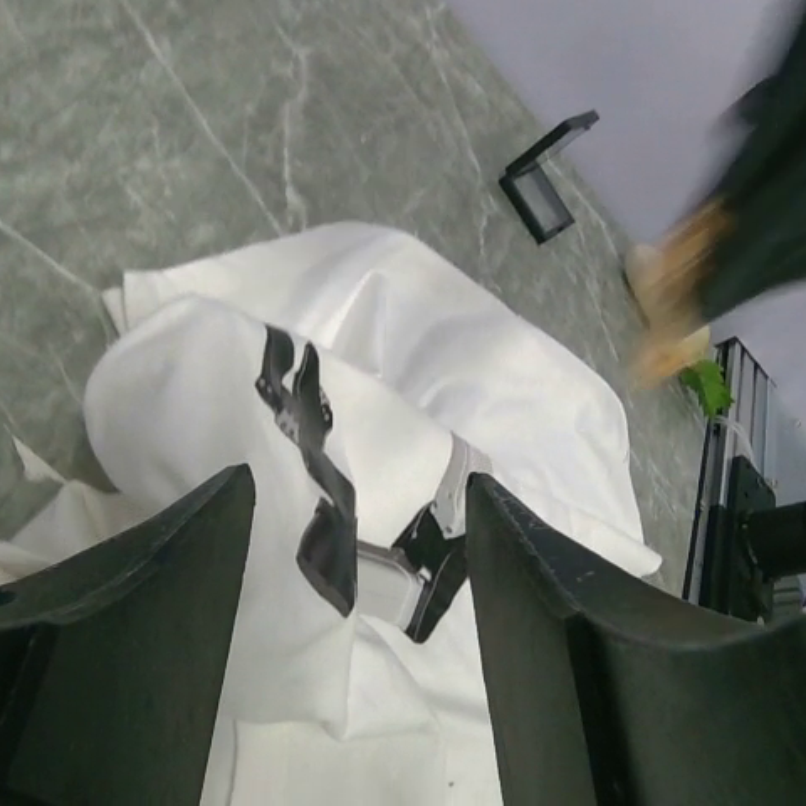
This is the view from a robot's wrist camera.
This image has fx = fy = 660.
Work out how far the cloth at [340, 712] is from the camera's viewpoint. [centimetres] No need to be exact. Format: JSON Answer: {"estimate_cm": 27}
